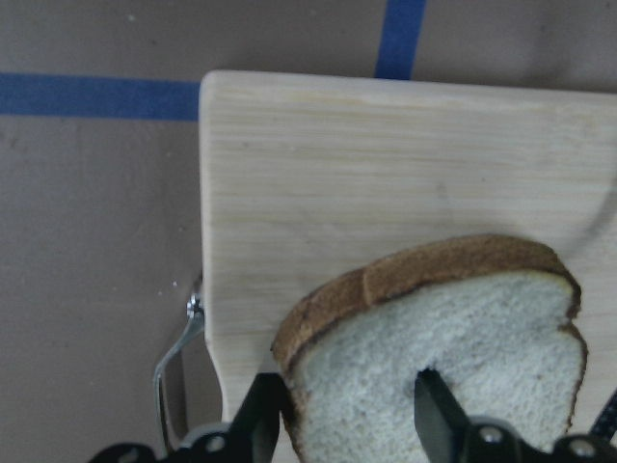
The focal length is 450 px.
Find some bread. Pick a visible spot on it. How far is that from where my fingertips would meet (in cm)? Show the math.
Where the fingertips would meet: at (344, 396), depth ~ 16.0 cm
Bread: at (480, 309), depth ~ 12.8 cm
Ahead = object depth - fingertip depth = 12.8 - 16.0 = -3.2 cm
Right of the fingertips ~ 3.7 cm
Down from the fingertips ~ -3.7 cm
Total distance = sqrt(ahead**2 + right**2 + down**2) = sqrt((-3.2)**2 + 3.7**2 + (-3.7)**2) = 6.1 cm
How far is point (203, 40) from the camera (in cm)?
10.4
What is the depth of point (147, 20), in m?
0.100
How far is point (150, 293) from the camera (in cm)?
14.0
